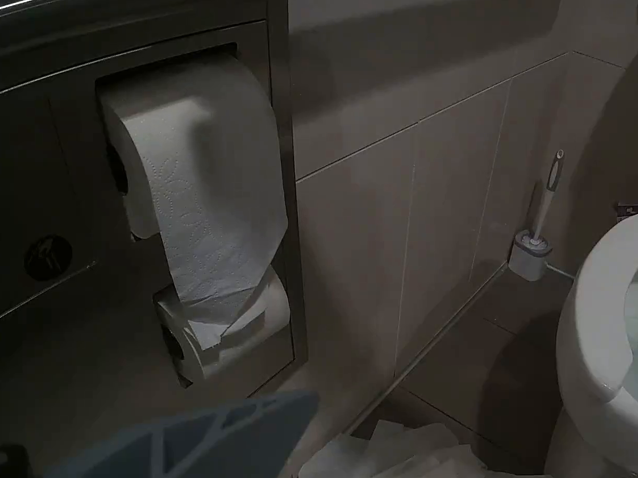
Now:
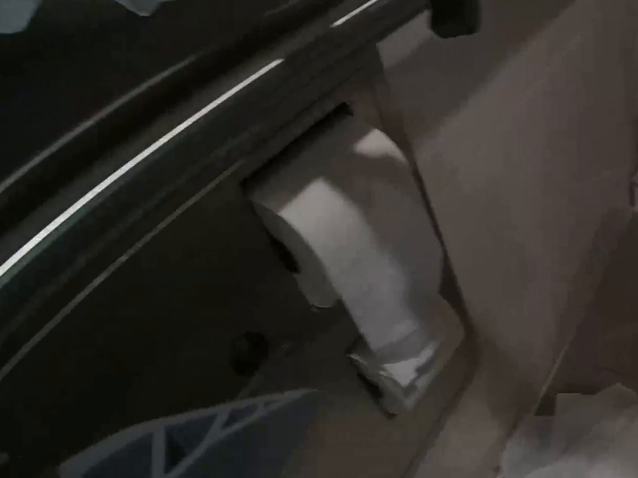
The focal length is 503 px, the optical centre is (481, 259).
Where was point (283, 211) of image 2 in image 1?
[128, 120]
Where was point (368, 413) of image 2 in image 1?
[162, 372]
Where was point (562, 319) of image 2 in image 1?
[408, 348]
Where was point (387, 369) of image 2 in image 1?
[192, 327]
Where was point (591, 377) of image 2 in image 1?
[419, 412]
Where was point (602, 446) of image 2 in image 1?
out of view
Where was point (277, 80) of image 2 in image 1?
out of view
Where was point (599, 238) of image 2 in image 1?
[467, 281]
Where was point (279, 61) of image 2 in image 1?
out of view
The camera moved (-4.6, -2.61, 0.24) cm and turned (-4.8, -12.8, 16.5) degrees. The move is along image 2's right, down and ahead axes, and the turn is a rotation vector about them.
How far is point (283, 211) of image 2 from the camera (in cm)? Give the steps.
In image 1: (128, 120)
Lens distortion: too large to triangulate
Depth by eye ≈ 36.2 cm
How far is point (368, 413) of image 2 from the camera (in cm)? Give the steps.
In image 1: (162, 372)
Lens distortion: too large to triangulate
Depth by eye ≈ 55.4 cm
